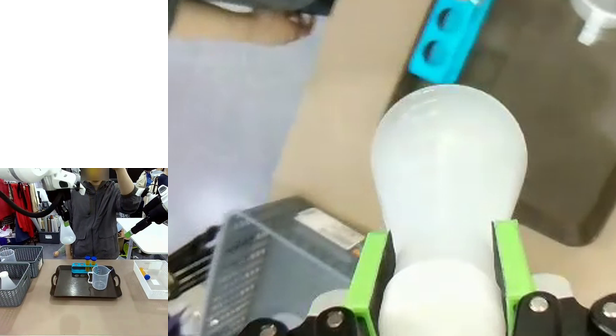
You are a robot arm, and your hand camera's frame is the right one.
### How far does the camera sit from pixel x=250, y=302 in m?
0.682

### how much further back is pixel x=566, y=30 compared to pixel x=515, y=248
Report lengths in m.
0.335

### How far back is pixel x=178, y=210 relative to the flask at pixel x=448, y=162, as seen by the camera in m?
1.793

